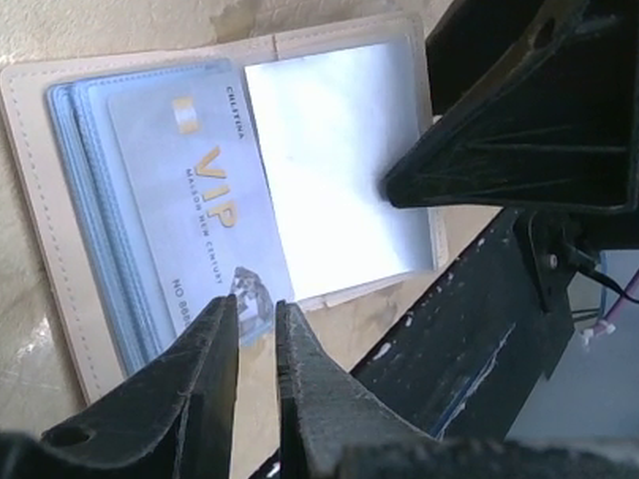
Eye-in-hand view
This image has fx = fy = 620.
Input: Is the shortest distance from the beige-tan bifold card holder seen at (192, 176) to the gripper's pointing ray greater than 1 cm?
Output: Yes.
Input: What displacement of the pale silver VIP card seen at (185, 128), in camera-frame left/right, up/down and forward/back, would make it coincide with the beige-tan bifold card holder seen at (192, 176)? Measure in centimeters.
Output: Right by 0.2 cm; down by 1.5 cm; forward by 0.1 cm.
